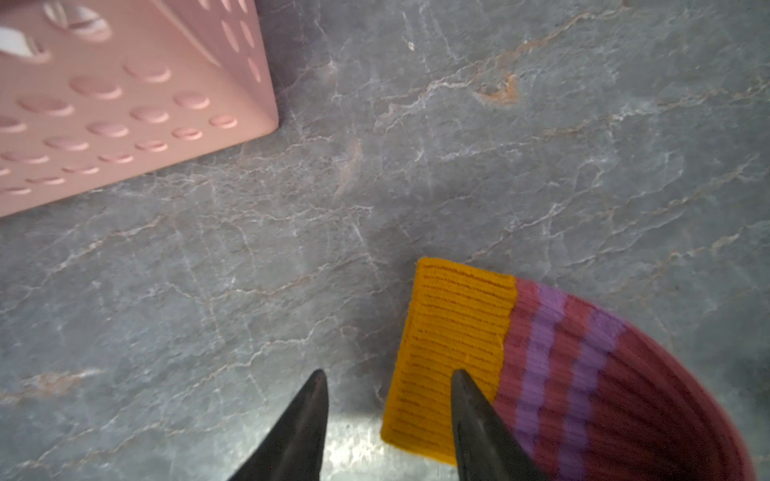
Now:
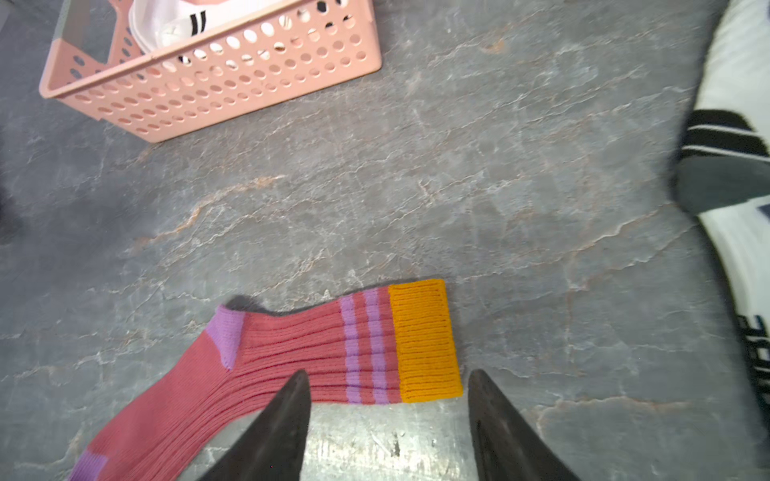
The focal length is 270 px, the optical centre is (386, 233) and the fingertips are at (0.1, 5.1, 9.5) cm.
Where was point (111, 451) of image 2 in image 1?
out of view
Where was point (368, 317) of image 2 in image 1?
out of view
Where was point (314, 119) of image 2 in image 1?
[148, 238]
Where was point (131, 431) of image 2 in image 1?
out of view
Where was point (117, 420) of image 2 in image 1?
out of view
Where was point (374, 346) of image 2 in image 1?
out of view
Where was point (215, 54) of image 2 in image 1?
out of view
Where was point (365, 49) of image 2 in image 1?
[227, 111]
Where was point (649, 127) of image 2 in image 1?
[768, 284]
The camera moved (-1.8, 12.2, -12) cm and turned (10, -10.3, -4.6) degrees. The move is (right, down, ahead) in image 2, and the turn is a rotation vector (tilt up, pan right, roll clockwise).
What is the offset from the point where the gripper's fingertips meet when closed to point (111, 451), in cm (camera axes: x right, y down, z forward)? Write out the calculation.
Match in image 1: out of view, so can't triangulate
Depth ≈ 21.1 cm
Right of the camera ≈ -21.5 cm
Down from the camera ≈ 15.9 cm
Offset = (right, down, depth) - fingertips = (-21.5, 15.9, 21.1) - (0.1, 5.1, 9.5) = (-21.6, 10.8, 11.6) cm
Is that point where the fingertips would close? no
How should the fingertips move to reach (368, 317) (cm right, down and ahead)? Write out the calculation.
Match in image 1: out of view, so can't triangulate
Depth ≈ 19.5 cm
Right of the camera ≈ -1.3 cm
Down from the camera ≈ 5.6 cm
Offset = (right, down, depth) - fingertips = (-1.3, 5.6, 19.5) - (0.1, 5.1, 9.5) = (-1.4, 0.5, 10.0) cm
Is that point where the fingertips would close? no
